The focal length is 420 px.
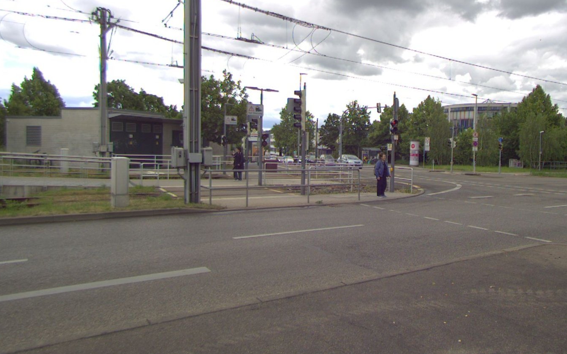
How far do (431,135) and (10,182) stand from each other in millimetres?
55493

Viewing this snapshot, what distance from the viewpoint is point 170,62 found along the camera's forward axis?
21811 millimetres

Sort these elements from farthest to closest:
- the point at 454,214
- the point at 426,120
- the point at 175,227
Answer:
the point at 426,120 → the point at 454,214 → the point at 175,227

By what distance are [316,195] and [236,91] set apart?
863 inches

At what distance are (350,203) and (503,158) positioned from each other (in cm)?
6059

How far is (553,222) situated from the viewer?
893 centimetres

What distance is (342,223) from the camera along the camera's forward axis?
8753 mm

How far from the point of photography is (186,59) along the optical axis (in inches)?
441

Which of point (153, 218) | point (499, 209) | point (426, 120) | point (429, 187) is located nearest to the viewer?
point (153, 218)

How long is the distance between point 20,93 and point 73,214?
40.3 metres

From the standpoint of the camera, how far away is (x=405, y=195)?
14.4 metres

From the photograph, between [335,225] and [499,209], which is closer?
[335,225]

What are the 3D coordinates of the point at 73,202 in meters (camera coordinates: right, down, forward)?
(-5.46, 0.62, 11.55)

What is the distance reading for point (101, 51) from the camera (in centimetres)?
2282

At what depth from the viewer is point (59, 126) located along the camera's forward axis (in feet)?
95.3

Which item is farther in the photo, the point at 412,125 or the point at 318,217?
the point at 412,125

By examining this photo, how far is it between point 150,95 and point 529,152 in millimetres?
52181

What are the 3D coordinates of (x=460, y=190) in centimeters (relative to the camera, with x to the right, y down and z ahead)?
(755, 56, 1715)

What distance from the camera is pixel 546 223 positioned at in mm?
8740

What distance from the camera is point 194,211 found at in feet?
34.1

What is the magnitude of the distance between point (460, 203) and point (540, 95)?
6220 cm

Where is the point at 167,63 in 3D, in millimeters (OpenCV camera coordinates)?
(-5902, -5649, 21835)
